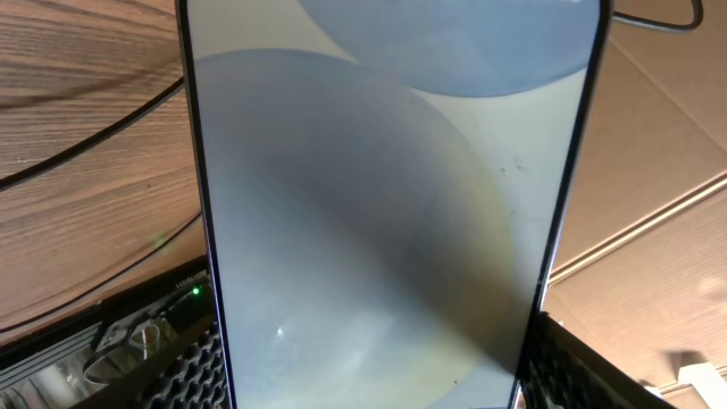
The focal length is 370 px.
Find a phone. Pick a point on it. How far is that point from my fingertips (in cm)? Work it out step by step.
Where the fingertips would meet: pixel (360, 335), depth ≈ 9.5 cm
Phone: pixel (390, 111), depth ≈ 6.8 cm
Ahead = object depth - fingertip depth = 6.8 - 9.5 = -2.7 cm
Right of the fingertips ≈ 0.6 cm
Down from the fingertips ≈ -5.1 cm
Total distance = √(ahead² + right² + down²) = √((-2.7)² + 0.6² + (-5.1)²) = 5.8 cm
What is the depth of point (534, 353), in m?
0.085
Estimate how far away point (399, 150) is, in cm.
7.1
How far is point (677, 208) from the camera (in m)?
0.666
